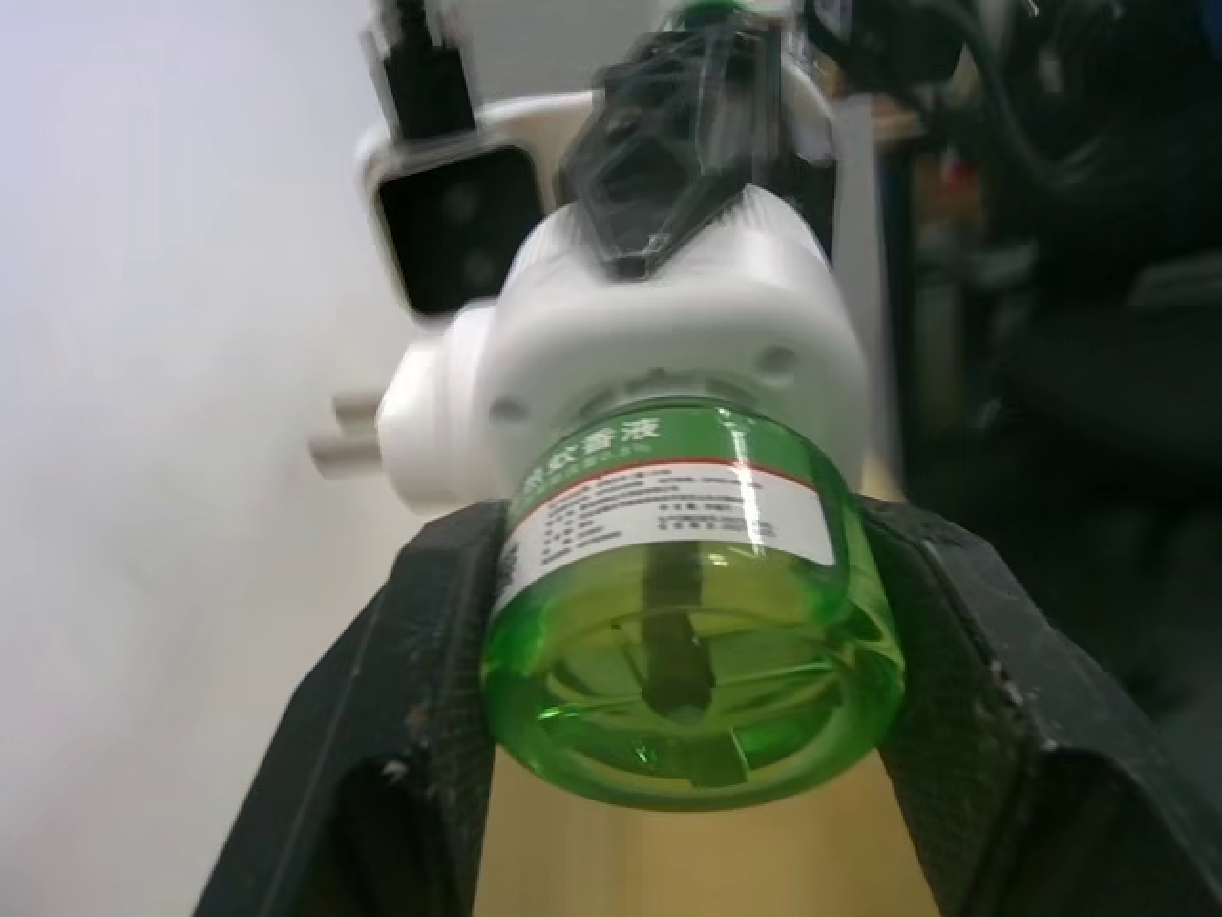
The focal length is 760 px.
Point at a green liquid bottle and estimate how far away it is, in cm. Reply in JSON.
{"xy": [684, 606], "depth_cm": 6.4}
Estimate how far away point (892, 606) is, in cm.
7.5
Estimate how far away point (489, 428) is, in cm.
9.9
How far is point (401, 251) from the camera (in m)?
0.185
